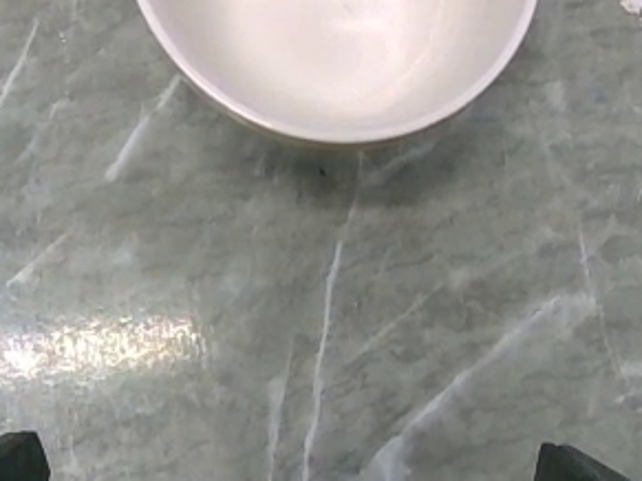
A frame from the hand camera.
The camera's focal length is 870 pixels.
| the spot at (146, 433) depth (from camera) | 270 mm |
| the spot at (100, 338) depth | 275 mm |
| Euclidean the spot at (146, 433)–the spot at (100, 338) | 34 mm |
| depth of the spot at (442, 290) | 292 mm |
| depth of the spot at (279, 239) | 288 mm |
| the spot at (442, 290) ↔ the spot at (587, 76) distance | 94 mm |
